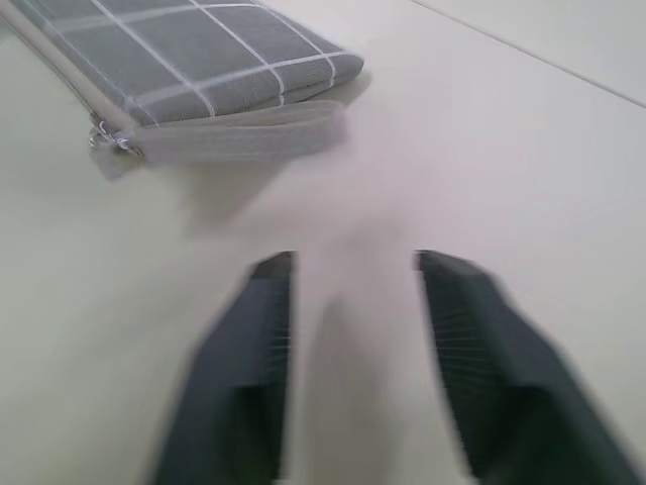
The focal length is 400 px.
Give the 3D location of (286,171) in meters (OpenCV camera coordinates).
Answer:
(-0.013, -0.028, 0.160)

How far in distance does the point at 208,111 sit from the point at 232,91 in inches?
0.65

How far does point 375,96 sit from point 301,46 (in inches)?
1.75

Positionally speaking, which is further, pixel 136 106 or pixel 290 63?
pixel 290 63

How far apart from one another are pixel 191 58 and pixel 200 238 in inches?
2.95

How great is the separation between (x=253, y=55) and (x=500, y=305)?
146 mm

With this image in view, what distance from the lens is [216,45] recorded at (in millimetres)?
166

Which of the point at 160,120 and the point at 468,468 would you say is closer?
the point at 468,468

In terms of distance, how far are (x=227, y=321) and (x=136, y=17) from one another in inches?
6.41

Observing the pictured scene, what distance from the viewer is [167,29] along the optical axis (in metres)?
0.168

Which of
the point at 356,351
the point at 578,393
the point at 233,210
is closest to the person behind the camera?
the point at 578,393

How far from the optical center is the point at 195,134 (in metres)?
0.119

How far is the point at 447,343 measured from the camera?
8.0 centimetres

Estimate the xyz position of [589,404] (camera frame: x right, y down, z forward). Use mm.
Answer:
(42, 25, 60)

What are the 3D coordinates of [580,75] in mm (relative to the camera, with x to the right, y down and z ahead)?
(158, -100, 236)

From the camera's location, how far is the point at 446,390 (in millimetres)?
80

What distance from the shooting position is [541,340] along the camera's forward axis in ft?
0.212

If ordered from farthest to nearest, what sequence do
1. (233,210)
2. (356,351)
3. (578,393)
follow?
1. (233,210)
2. (356,351)
3. (578,393)

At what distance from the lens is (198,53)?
6.25 inches

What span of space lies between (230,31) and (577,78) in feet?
0.662

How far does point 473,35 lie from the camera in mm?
254

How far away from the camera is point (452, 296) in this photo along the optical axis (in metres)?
0.079

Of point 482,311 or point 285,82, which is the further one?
point 285,82
